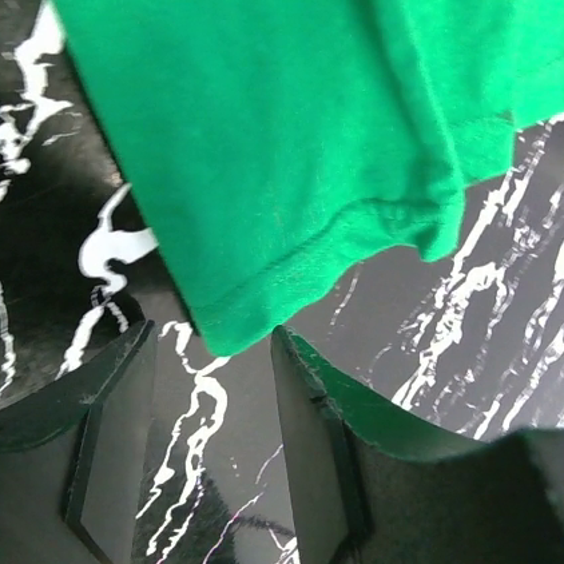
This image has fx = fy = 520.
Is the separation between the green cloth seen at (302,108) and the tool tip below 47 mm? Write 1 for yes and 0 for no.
0
